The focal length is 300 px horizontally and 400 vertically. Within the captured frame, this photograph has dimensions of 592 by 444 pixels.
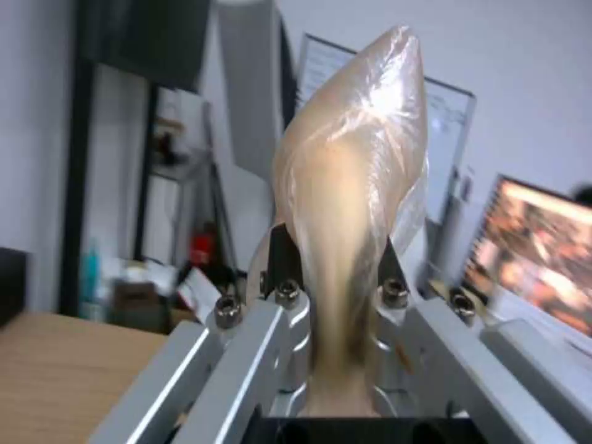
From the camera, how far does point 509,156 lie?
9.711 ft

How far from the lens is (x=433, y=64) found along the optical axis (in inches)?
109.27

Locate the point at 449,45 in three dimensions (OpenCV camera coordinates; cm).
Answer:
(140.7, -119.3, 274.8)

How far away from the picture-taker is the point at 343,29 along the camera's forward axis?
8.871 feet

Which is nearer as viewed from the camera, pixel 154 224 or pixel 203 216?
pixel 154 224

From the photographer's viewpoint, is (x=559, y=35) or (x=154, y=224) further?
(x=559, y=35)

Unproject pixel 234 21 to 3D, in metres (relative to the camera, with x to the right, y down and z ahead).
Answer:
(-0.328, -0.792, 1.609)

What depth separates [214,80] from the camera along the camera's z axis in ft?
8.62

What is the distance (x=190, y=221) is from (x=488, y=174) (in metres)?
2.83

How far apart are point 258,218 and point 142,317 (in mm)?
2025

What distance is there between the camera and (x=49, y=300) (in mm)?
835

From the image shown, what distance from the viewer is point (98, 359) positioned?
57.2 cm

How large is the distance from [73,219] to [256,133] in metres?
1.05

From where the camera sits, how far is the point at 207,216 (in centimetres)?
286.1

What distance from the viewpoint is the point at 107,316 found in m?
0.90

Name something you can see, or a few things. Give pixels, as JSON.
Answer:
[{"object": "small bag", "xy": [351, 185]}]

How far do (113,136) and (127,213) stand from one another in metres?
0.31
